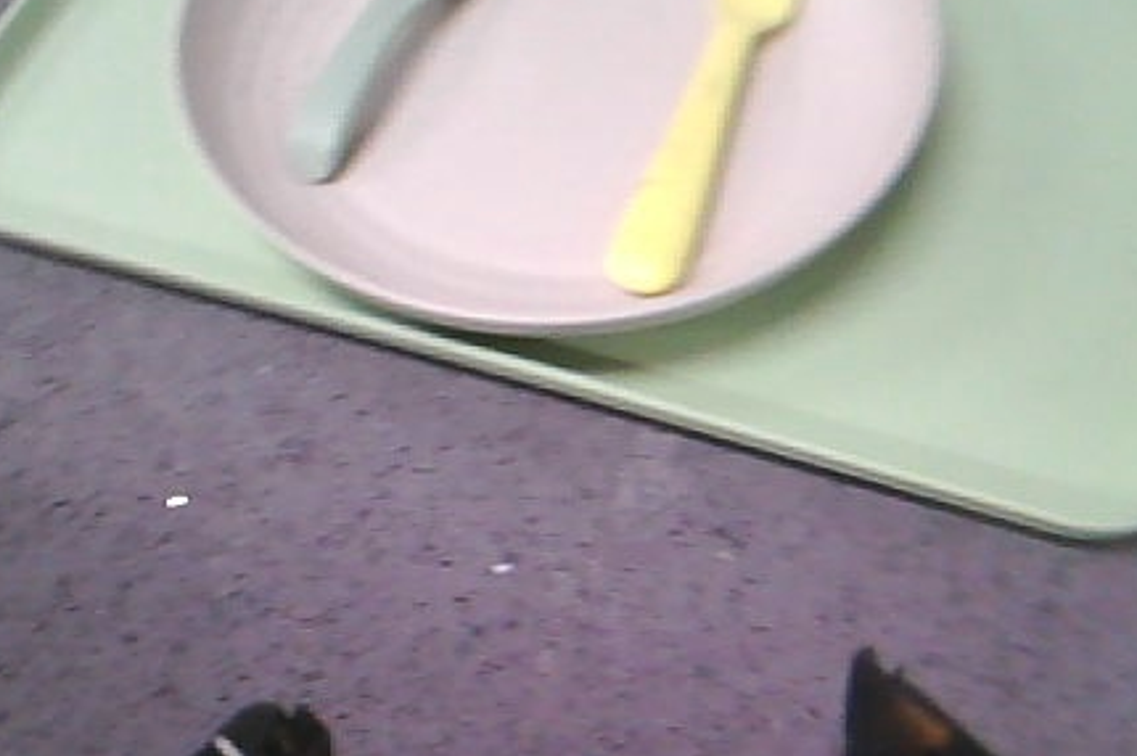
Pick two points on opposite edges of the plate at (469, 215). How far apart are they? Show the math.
Real size ≈ 21.7 cm
Edge pixels: (181, 83), (937, 83)
Apparent size = 937 - 181 = 756 px
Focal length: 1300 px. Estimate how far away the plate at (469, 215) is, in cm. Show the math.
Depth = focal length * real size / apparent size = 1300 * 21.7 / 756 = 37.3 cm
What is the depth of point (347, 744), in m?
0.310
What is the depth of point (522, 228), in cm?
38.1
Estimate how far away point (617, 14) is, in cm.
42.4
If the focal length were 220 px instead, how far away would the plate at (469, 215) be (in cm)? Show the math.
Depth = focal length * real size / apparent size = 220 * 21.7 / 756 = 6.3 cm
